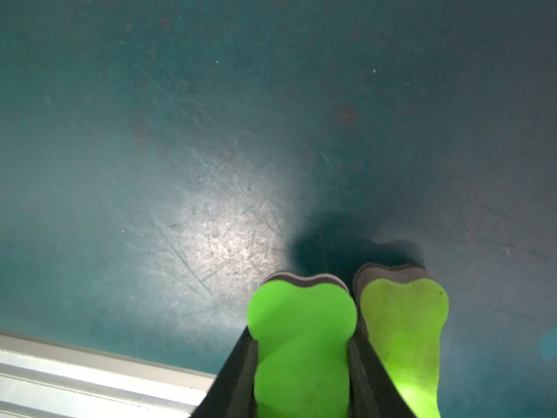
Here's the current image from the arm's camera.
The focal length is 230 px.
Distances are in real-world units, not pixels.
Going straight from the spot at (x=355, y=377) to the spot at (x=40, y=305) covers 192 millimetres.
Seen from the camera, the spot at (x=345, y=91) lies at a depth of 106 millimetres.
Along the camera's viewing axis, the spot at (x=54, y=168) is 137 millimetres out.
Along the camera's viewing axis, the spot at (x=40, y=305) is 155 millimetres out.
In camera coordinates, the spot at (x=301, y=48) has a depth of 106 millimetres.
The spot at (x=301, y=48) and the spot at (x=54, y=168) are 147 millimetres apart.
